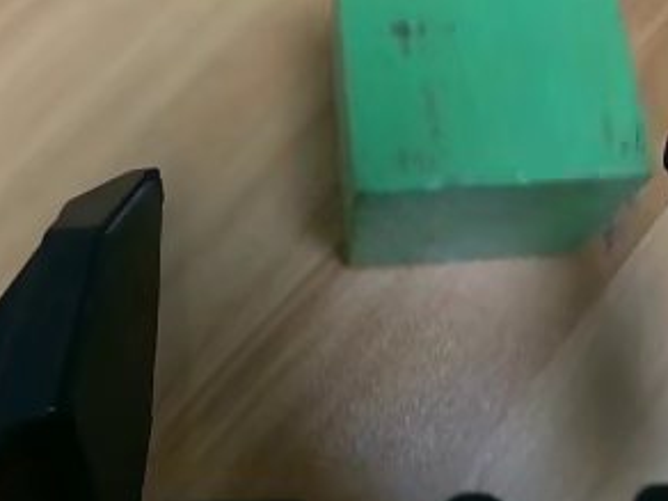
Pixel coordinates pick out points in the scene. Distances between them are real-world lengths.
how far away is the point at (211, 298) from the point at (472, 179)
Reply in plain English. The distance is about 6.2 centimeters.
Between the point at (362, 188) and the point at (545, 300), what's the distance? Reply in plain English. I get 5.8 centimeters.
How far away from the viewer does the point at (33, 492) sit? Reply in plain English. That's 8.2 centimeters.
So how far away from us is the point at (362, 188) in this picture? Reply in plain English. The depth is 13.2 centimeters.
